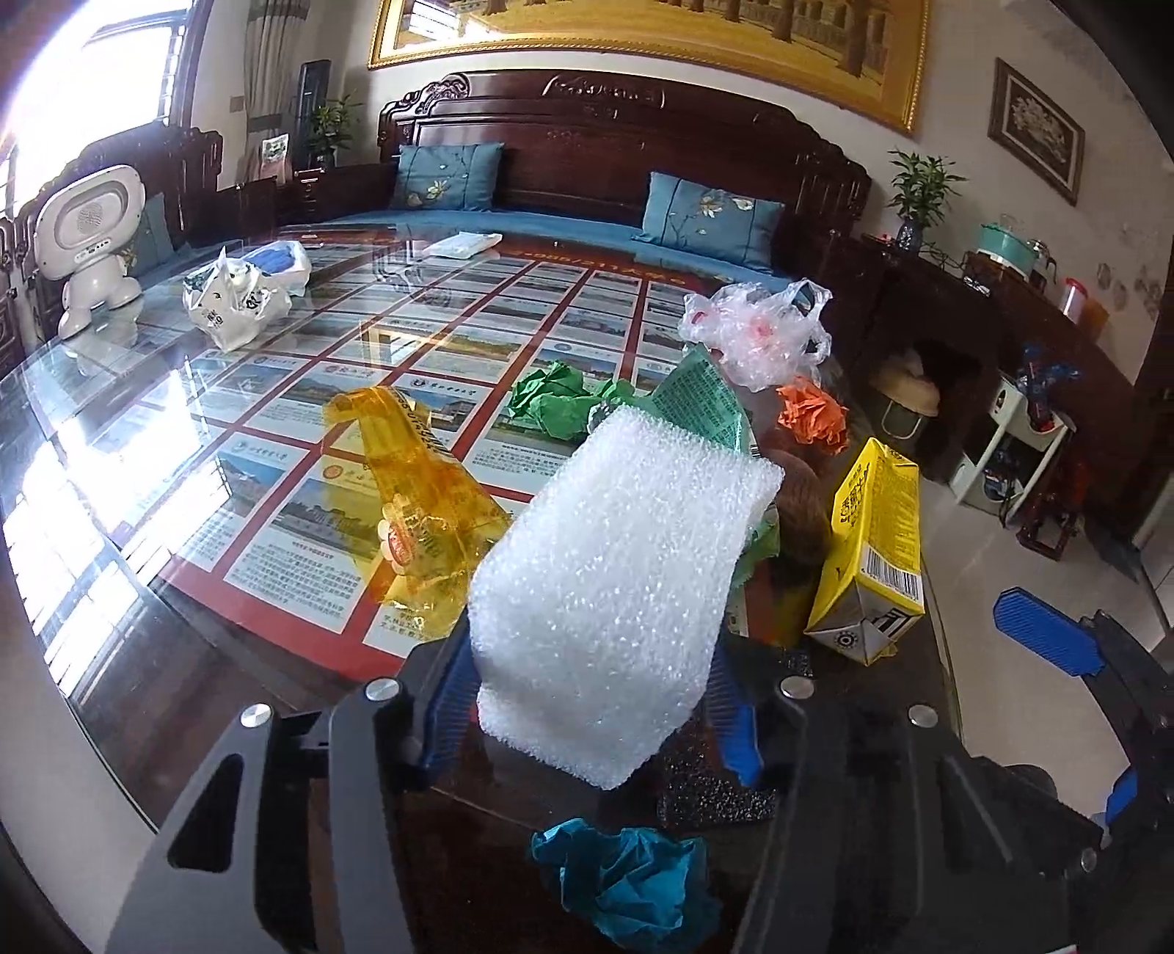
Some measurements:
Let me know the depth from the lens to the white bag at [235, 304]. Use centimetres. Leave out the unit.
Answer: 30.2
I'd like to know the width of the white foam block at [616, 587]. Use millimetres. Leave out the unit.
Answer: 48
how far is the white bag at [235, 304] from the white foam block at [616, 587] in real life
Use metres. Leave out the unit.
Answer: 0.449
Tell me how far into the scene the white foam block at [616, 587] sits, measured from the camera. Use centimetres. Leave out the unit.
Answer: 8.6
